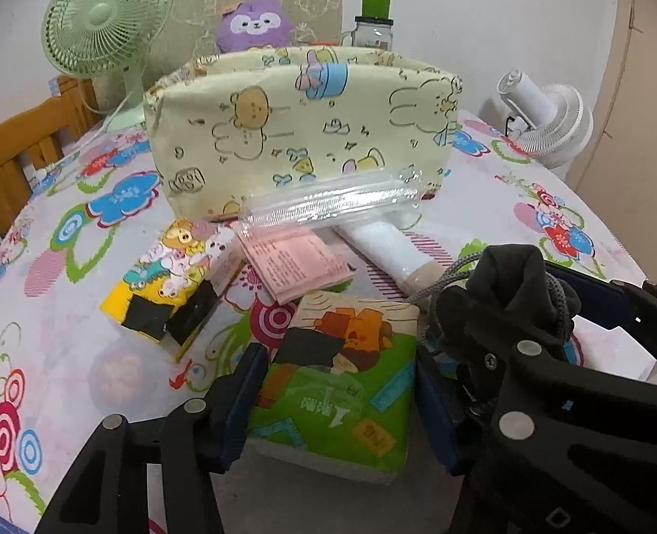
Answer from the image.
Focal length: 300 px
### camera to the point at 248,229 longer than camera to the point at 297,401? Answer yes or no.
yes

### How far from the camera would you say the green-and-tan tissue pack at 346,383 is? A rough figure will do. Say it as you would aloud.
nine centimetres

### For this image, is the point at 473,274 less than 15 centimetres away from the camera? Answer yes or no.
yes

